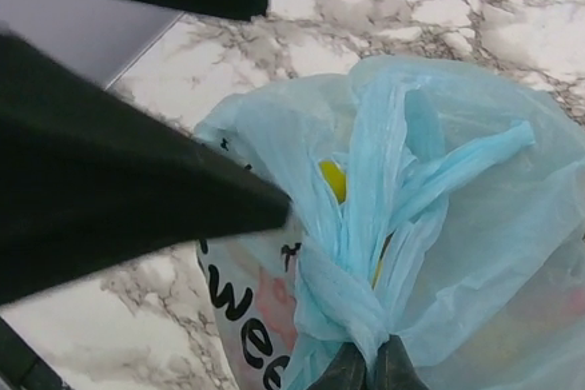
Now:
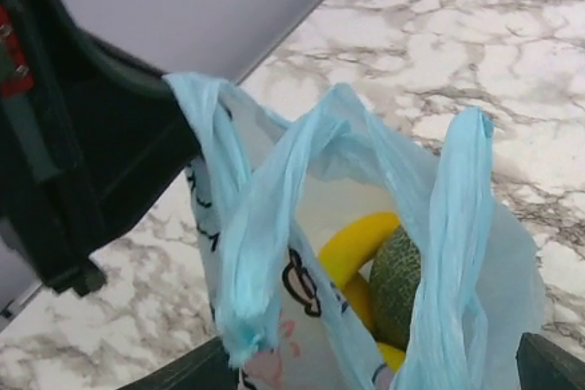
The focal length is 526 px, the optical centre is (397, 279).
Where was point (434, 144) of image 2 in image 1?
[434, 31]
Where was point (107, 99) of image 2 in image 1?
moved
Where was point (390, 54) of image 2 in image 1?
out of view
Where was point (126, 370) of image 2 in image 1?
hidden
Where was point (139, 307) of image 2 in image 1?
hidden
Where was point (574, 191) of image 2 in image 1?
out of view
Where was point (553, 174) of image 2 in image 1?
[565, 60]
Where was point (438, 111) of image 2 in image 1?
out of view
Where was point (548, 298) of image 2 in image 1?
hidden
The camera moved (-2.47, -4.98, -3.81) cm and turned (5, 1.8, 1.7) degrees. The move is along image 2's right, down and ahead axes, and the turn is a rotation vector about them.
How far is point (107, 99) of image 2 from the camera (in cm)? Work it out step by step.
Same point in image 1: it moved, so can't triangulate
Depth by eye: about 16.3 cm
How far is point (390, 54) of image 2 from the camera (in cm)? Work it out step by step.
Same point in image 1: out of view, so can't triangulate
Depth by eye: about 61.9 cm
